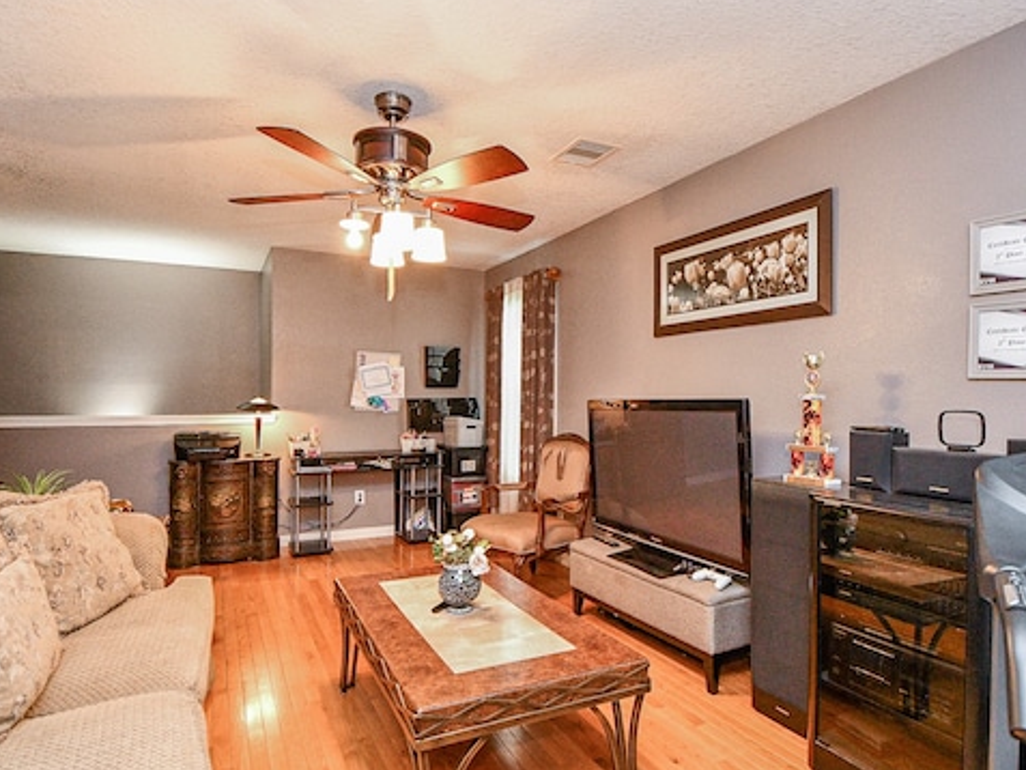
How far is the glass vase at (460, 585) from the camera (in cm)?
232.5
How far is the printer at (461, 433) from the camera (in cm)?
551.6
